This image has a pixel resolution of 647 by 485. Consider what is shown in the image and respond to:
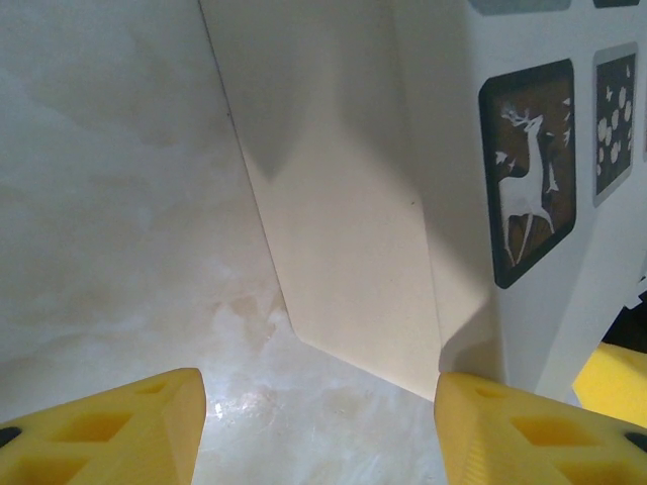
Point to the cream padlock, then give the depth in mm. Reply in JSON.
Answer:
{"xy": [343, 202], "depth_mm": 97}

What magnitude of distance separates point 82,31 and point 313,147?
0.215 ft

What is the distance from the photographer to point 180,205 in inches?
4.70

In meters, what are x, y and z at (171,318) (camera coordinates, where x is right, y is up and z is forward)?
(-0.044, -0.022, 0.121)

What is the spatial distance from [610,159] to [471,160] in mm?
70

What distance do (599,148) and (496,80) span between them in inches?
2.22

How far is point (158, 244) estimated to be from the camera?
0.116m

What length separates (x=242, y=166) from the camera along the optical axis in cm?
13.1

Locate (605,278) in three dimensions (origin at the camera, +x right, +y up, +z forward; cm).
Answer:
(8.8, -1.0, 12.0)

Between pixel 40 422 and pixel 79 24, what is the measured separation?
3.63 inches

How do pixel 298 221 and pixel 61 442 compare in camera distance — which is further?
pixel 298 221

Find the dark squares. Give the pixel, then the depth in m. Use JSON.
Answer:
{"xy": [528, 172], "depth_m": 0.078}

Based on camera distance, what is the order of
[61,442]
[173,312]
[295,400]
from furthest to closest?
[295,400] → [173,312] → [61,442]

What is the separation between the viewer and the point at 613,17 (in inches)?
3.85

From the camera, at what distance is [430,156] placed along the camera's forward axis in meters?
0.073

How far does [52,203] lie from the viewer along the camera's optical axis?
99 millimetres

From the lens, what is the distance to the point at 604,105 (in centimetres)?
10.1

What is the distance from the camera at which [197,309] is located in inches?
4.96

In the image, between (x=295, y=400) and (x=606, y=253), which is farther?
(x=295, y=400)
